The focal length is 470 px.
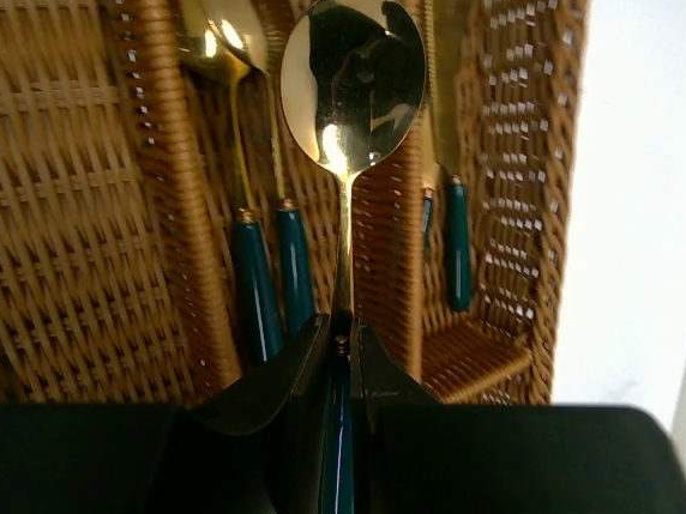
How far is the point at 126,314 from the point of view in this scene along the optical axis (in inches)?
7.51

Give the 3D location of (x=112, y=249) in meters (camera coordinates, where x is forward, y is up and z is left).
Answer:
(0.182, 0.003, 0.088)

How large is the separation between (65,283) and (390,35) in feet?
0.472

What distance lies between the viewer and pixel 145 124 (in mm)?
165

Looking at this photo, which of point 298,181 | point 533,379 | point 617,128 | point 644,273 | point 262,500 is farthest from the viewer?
point 644,273

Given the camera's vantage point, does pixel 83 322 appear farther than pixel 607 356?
No

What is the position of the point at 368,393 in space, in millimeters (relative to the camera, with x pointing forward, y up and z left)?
(84, -25, -5)

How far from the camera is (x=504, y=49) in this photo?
240 millimetres

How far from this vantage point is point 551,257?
25.6 cm

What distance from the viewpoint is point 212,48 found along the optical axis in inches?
6.99

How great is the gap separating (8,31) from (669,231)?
1.712 feet

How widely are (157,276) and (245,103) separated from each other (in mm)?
79

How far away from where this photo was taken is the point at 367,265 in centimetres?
22.7

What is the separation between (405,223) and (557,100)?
10.2 cm

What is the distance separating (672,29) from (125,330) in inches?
17.10

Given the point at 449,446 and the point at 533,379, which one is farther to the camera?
the point at 533,379

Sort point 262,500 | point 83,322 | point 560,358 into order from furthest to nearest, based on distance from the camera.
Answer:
point 560,358
point 83,322
point 262,500

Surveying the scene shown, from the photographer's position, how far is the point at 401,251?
0.200 meters

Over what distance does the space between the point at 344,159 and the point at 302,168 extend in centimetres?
8.0

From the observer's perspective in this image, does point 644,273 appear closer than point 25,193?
No

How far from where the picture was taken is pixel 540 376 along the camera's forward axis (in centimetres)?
27.8

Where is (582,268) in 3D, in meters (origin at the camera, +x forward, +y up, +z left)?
(0.381, -0.010, -0.197)

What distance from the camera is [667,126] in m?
0.396
